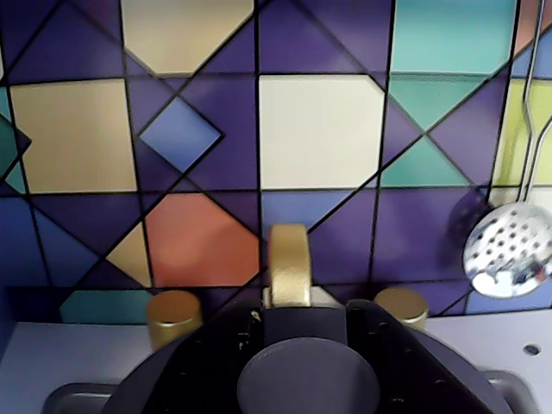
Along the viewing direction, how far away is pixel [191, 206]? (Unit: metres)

Around 0.279 m.

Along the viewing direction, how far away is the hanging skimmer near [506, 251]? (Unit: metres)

Around 0.285 m.

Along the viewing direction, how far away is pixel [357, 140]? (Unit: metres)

Around 0.266 m.

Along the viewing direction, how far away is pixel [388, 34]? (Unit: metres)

Around 0.243 m.

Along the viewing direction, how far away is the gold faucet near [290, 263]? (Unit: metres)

Around 0.219 m.

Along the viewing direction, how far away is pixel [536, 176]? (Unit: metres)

Around 0.281 m.

